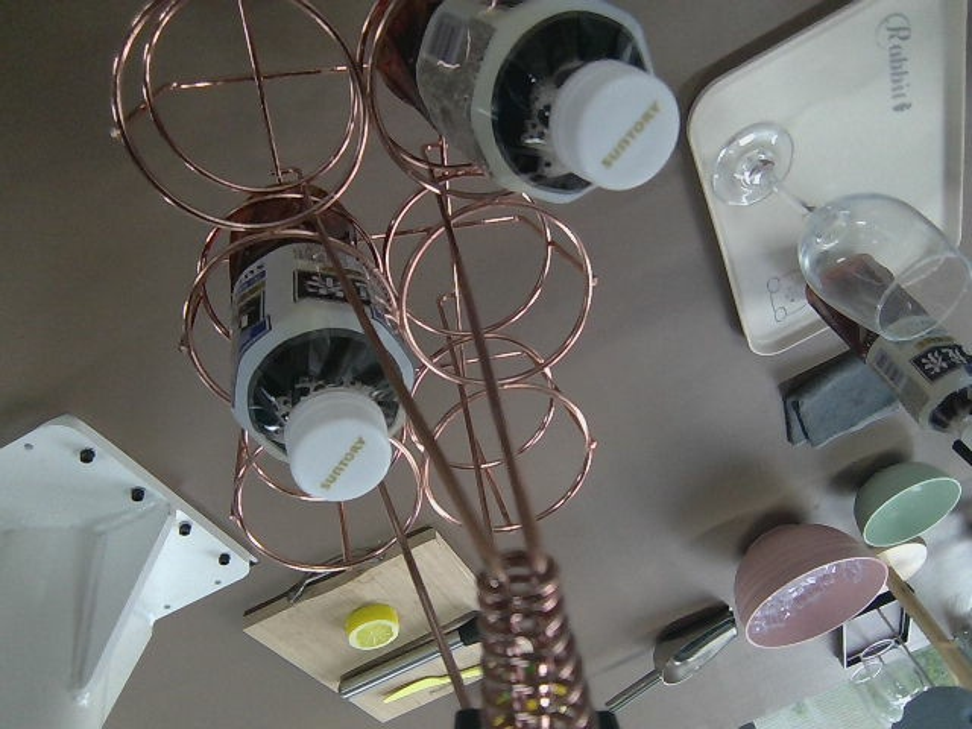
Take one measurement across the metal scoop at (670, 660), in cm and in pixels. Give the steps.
Physical size ≈ 6.3 cm
Edge pixels: (657, 645), (685, 678)
Size in pixels = √((685 - 657)² + (678 - 645)²) = 43 px
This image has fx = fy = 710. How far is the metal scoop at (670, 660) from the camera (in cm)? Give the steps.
Distance = focal length × physical size / size in pixels = 710 × 6.3 / 43 = 104.0 cm
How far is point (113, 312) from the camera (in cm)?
51.4
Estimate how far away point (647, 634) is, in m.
1.03
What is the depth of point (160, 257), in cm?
49.4
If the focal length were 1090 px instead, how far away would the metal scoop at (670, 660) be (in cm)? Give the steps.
Distance = focal length × physical size / size in pixels = 1090 × 6.3 / 43 = 159.7 cm
